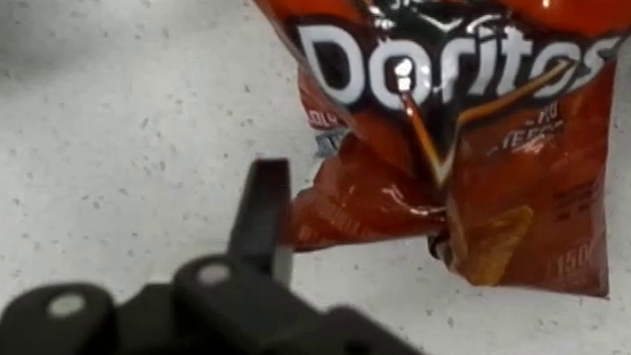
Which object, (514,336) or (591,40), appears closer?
(591,40)

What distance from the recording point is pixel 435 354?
34.3cm

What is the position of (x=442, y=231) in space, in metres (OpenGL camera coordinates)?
(0.035, -0.015, -0.231)

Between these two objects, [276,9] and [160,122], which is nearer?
[276,9]

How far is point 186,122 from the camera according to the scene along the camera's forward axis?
29.6cm

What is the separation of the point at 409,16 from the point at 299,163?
4.70 inches

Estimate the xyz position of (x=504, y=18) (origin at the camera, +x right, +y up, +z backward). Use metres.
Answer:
(0.043, 0.036, -0.186)

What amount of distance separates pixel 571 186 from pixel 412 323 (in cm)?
12.0

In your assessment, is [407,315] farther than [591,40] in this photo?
Yes

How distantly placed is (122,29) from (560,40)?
0.151 meters

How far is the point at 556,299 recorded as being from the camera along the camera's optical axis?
1.037ft

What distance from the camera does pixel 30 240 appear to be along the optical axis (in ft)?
1.122

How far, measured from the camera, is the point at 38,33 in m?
0.284

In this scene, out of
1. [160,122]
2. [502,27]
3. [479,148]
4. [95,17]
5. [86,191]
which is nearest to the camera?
[502,27]

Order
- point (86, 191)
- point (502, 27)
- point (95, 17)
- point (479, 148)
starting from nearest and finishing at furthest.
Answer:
point (502, 27) → point (479, 148) → point (95, 17) → point (86, 191)

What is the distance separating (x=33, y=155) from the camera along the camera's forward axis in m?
0.316

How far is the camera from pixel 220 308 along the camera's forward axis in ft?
0.351

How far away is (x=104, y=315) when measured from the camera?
10.8 centimetres

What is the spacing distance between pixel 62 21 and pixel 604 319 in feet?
0.736

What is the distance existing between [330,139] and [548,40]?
88 millimetres

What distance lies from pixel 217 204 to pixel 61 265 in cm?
7.8

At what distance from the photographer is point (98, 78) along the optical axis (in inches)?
11.46

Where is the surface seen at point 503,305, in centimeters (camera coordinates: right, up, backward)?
(7.2, -4.8, -32.2)
